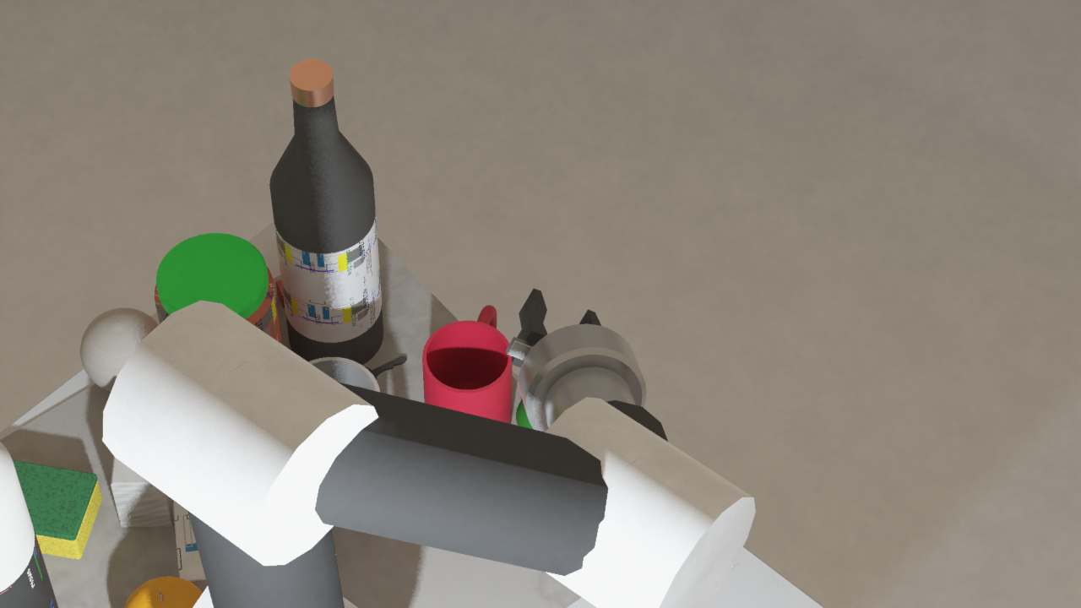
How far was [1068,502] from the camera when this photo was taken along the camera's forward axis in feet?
8.74

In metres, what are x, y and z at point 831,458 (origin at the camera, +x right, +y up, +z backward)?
(0.350, -0.186, -2.698)

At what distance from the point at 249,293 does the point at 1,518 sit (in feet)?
0.94

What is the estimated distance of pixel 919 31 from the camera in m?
3.13

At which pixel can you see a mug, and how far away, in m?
(469, 368), 1.746 m

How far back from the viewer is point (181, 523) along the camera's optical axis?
5.406 feet

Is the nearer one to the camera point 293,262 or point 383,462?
point 383,462

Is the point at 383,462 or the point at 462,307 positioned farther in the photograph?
the point at 462,307

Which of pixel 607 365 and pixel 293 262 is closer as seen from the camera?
pixel 607 365

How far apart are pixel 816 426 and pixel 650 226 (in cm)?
36.6

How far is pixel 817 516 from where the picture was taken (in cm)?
264.8

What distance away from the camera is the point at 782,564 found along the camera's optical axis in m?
2.61

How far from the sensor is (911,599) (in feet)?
8.47

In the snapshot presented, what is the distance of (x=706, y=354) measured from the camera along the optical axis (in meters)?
2.79

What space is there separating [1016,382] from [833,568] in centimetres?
36.4

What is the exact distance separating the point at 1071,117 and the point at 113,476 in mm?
1784

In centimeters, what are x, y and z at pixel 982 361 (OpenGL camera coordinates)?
(55.0, -7.1, -279.0)

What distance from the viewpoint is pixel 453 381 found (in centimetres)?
175.5
